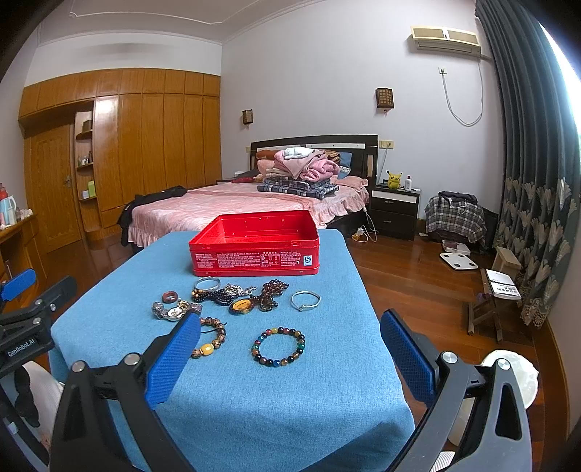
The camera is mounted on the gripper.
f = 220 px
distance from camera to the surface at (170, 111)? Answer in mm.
2669 mm

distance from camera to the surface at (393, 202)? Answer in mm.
1933 mm

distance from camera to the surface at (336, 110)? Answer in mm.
2310 mm

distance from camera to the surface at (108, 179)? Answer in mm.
2219 mm

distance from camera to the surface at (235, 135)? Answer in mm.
3387 mm

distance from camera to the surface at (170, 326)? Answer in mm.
273 mm

